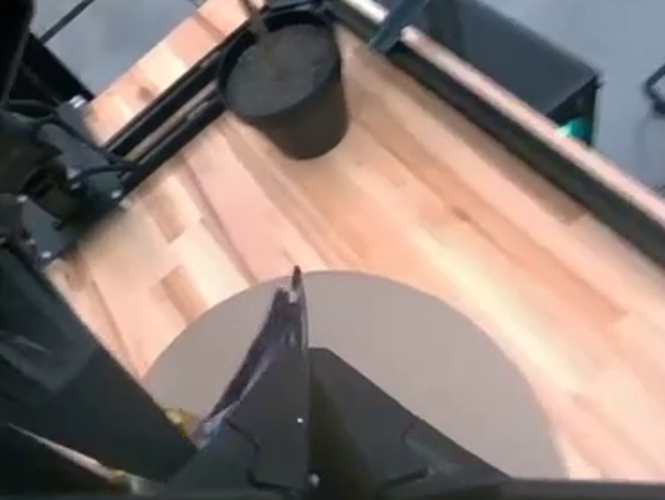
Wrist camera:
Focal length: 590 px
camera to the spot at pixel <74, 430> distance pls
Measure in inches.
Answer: The spot at pixel <74, 430> sits about 4.5 in away.
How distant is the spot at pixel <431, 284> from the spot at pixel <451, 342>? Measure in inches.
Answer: About 2.1 in, straight-line.
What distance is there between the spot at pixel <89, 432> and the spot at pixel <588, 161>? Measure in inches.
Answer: Just about 18.0 in.
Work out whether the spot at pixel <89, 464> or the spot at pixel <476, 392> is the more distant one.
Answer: The farther one is the spot at pixel <476, 392>.
